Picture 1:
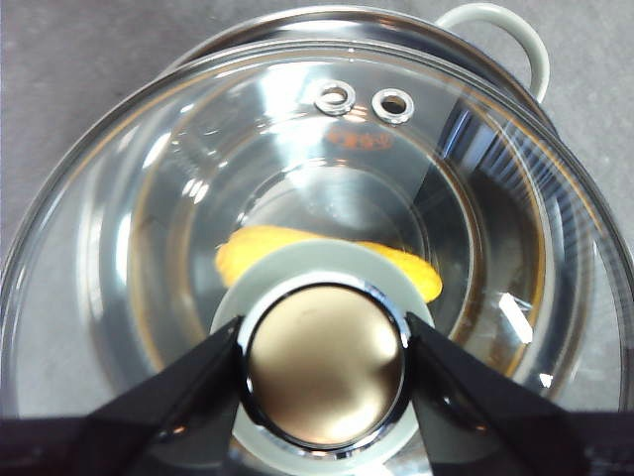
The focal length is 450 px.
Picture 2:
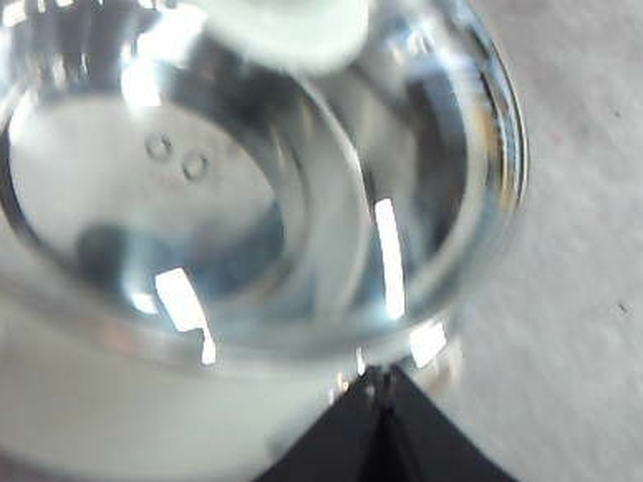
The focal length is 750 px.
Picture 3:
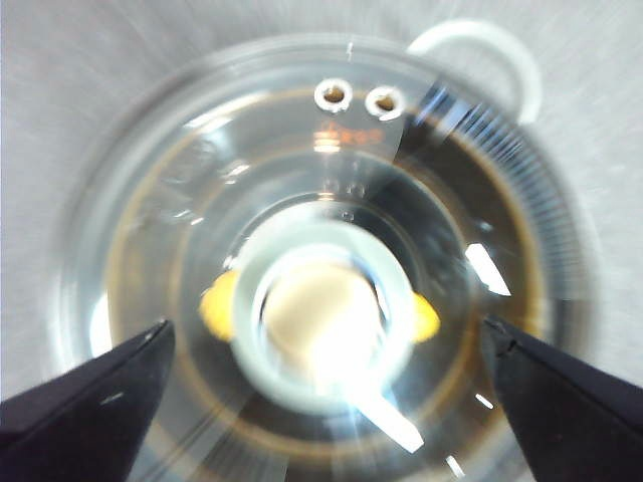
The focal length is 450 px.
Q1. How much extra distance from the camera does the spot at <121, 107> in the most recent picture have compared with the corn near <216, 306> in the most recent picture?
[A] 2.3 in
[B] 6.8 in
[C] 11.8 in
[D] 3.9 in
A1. D

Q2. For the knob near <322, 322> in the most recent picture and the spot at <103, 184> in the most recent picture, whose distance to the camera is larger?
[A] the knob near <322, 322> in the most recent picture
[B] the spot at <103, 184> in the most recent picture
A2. B

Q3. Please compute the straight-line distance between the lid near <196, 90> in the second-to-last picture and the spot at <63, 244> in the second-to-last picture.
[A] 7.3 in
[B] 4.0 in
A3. B

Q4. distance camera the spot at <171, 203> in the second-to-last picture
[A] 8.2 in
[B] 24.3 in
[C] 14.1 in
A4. C

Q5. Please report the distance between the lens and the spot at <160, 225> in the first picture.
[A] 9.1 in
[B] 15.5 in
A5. A

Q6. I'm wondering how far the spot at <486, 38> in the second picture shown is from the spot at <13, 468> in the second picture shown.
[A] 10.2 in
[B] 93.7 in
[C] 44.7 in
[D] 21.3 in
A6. A

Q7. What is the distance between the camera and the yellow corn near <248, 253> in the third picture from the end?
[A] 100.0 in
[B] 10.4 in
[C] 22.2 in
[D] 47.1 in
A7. B

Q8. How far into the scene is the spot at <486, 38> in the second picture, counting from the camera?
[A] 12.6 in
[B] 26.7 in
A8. A

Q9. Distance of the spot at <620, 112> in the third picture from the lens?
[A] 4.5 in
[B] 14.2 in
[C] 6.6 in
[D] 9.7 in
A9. B

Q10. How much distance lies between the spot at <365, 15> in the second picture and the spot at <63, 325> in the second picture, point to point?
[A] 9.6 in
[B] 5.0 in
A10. B

